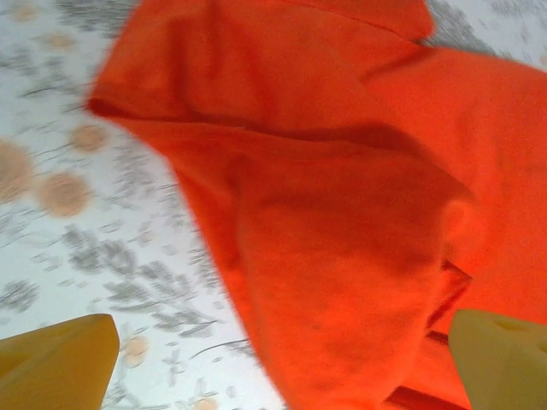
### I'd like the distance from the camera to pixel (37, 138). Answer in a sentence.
From the viewpoint of this photo, pixel (37, 138) is 8.1 in away.

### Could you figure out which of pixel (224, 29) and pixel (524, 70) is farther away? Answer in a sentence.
Of pixel (224, 29) and pixel (524, 70), the camera is farther from pixel (524, 70).

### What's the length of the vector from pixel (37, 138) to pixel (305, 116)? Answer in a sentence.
The direct distance between pixel (37, 138) and pixel (305, 116) works out to 6.8 in.

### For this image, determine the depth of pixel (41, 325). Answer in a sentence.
From where the picture was taken, pixel (41, 325) is about 7.7 in away.

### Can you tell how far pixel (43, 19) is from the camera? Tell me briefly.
By my estimate, pixel (43, 19) is 8.5 in from the camera.

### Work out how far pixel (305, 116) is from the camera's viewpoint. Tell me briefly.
In camera coordinates, pixel (305, 116) has a depth of 8.9 in.

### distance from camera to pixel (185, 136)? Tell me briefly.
The distance from the camera to pixel (185, 136) is 7.9 in.

